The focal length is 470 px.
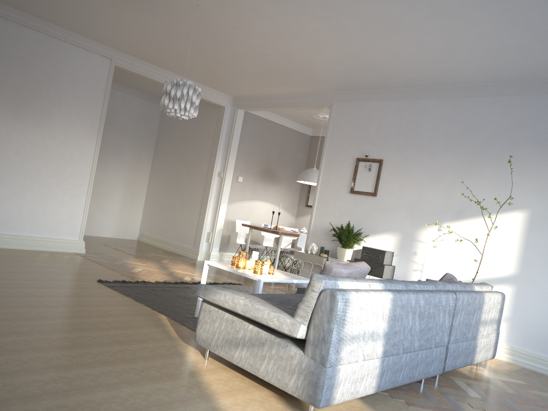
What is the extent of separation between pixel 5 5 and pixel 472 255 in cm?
587

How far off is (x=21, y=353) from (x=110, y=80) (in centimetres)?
469

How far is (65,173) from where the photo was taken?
6.21 meters

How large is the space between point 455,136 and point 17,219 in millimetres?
5313

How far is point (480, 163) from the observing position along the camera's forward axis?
5.07 meters

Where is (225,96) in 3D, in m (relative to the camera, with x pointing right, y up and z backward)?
(-0.81, 1.92, -7.80)

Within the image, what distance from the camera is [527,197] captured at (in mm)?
4713

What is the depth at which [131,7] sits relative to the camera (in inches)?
188

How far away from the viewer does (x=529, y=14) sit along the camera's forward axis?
3.46 metres

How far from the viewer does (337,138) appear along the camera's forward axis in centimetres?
642

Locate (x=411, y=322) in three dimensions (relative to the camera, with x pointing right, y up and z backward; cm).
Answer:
(86, -69, -298)

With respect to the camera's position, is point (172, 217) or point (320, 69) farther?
point (172, 217)

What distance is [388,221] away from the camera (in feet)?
18.8

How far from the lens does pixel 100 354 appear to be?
2848mm

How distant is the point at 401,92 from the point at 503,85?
1.19 m

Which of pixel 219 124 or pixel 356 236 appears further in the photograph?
pixel 219 124

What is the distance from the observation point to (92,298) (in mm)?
4130

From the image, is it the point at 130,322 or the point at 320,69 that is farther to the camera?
the point at 320,69

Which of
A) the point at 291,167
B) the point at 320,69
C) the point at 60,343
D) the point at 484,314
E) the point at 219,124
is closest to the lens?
the point at 60,343

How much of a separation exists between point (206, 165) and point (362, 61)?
12.4ft

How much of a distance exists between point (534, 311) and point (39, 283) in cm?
466

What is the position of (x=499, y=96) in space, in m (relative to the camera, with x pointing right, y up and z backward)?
(2.39, 1.24, -5.02)

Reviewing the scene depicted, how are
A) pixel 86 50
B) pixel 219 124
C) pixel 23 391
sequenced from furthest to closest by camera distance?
pixel 219 124
pixel 86 50
pixel 23 391
